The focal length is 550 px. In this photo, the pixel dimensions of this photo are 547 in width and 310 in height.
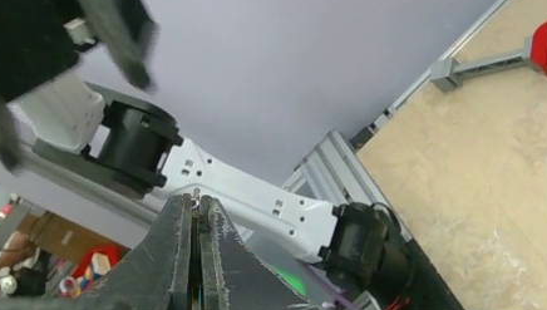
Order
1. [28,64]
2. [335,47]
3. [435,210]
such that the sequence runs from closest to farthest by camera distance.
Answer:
[28,64], [435,210], [335,47]

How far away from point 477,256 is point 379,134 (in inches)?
10.33

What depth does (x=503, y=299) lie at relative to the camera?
1.987 feet

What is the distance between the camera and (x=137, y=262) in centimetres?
9.3

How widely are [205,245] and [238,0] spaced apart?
0.72 m

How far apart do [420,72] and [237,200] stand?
0.45 metres

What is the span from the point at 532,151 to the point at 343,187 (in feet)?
0.90

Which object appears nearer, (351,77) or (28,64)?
(28,64)

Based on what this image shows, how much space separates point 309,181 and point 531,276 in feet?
1.28

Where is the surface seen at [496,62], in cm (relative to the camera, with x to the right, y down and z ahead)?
(28.2, -12.0, 73.6)

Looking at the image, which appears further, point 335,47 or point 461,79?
point 335,47

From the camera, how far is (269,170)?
971 millimetres

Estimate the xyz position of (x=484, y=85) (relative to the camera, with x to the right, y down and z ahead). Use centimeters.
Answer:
(27.6, -9.2, 75.7)

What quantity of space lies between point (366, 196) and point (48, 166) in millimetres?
475

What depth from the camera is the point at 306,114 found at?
913mm

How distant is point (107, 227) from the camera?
1092 mm

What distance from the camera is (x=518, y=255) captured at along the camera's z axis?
61.6 cm

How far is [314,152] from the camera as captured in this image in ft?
3.09

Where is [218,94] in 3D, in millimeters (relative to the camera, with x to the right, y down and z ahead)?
(-89, -97, 870)

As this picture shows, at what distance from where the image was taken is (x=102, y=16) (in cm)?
17.6

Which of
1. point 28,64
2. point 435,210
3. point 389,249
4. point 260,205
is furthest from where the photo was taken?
point 435,210

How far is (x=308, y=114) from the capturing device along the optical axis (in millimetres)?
913
